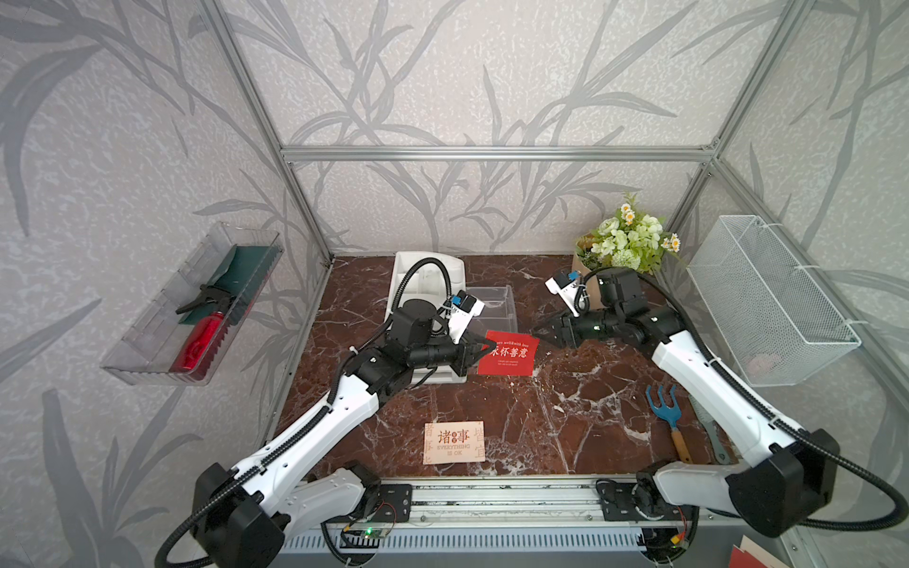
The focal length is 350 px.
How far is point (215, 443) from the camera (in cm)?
75.3
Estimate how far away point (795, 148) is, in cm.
74.8
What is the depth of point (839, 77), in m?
0.660
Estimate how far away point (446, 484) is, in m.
0.786
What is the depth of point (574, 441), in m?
0.838
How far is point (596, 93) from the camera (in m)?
0.864
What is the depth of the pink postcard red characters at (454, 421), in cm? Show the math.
Edge pixels: (424, 422), (483, 420)
Physical size: about 14.5 cm
Size in pixels = sqrt((483 - 424)^2 + (422 - 420)^2) = 59 px
Depth = focal length * physical size / size in pixels = 350 * 14.5 / 59 = 86.0 cm
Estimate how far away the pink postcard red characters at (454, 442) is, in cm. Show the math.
Edge pixels: (423, 443), (484, 441)
Physical size: about 14.4 cm
Size in pixels = sqrt((484 - 423)^2 + (443 - 441)^2) = 61 px
Depth = focal length * physical size / size in pixels = 350 * 14.4 / 61 = 82.6 cm
